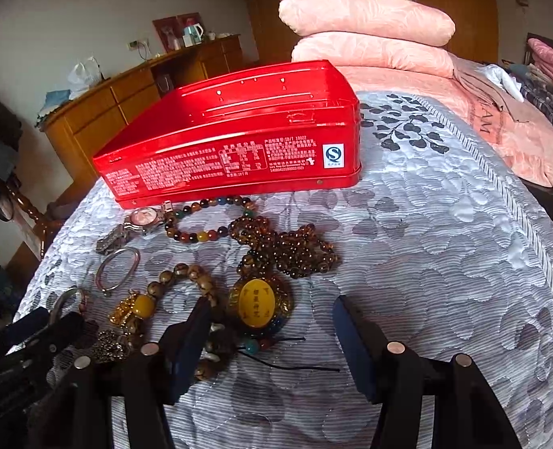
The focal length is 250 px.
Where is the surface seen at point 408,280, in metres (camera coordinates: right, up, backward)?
(0.076, -0.031, -0.125)

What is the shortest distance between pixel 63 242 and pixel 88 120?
1.39 m

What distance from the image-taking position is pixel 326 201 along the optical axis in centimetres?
18.5

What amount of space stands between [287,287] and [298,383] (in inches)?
2.18

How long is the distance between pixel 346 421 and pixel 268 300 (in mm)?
75

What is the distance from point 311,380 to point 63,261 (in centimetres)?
26.9

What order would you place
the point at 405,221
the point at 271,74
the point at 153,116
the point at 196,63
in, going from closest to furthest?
1. the point at 405,221
2. the point at 153,116
3. the point at 271,74
4. the point at 196,63

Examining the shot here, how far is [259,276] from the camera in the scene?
138mm

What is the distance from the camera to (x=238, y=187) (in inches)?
7.81

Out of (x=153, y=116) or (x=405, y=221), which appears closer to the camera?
(x=405, y=221)

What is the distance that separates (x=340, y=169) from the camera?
0.583 feet

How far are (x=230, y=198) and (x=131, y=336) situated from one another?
0.13 metres

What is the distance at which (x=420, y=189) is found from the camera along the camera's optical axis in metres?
0.18

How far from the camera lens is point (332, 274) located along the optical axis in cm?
13.8

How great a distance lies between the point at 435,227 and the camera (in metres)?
0.15

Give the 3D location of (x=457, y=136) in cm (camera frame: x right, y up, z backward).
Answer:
(22.1, 11.2, -22.9)

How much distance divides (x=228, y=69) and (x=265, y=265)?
2.75 m

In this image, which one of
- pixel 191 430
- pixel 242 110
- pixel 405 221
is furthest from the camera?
pixel 242 110

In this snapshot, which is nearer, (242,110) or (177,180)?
(177,180)

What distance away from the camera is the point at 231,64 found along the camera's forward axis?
2267 millimetres

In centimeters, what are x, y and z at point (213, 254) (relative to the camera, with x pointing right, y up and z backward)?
(-4.3, -2.0, -16.4)

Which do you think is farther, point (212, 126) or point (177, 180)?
point (177, 180)

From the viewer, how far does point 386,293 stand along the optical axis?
0.403ft
